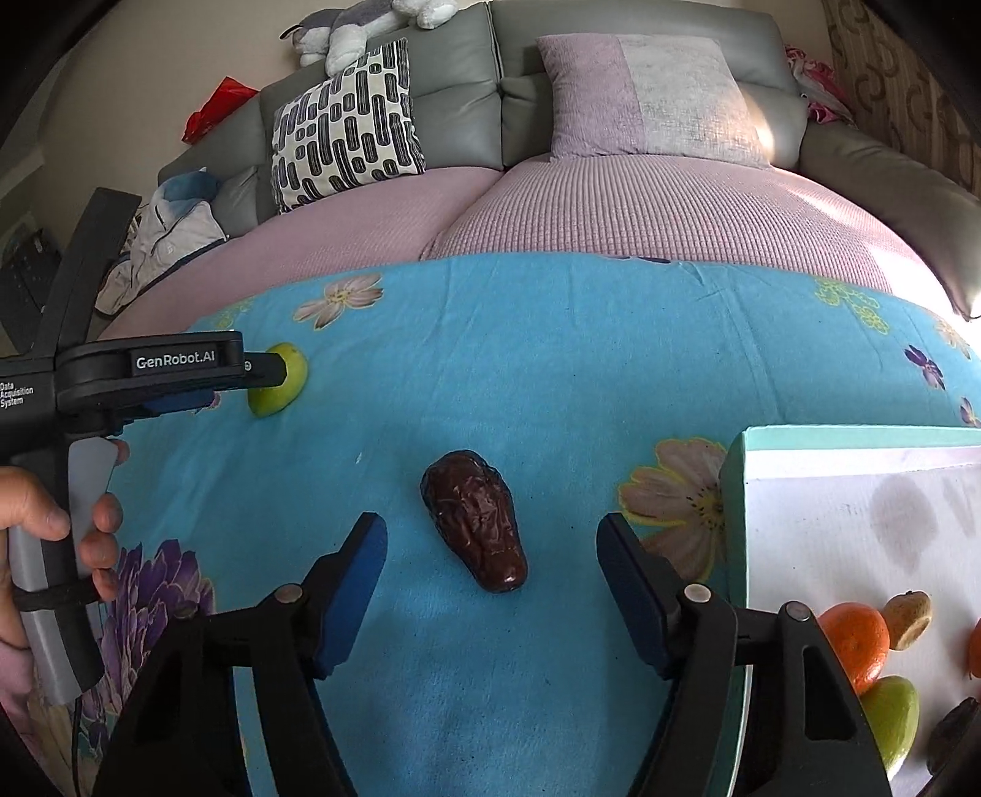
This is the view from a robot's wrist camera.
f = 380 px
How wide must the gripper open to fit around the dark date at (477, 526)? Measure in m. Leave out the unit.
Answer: 0.028
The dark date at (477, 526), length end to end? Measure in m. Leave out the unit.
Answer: 0.054
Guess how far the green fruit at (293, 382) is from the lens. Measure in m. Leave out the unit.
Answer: 0.220
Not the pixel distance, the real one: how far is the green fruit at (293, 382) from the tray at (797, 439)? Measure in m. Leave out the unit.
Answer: 0.270
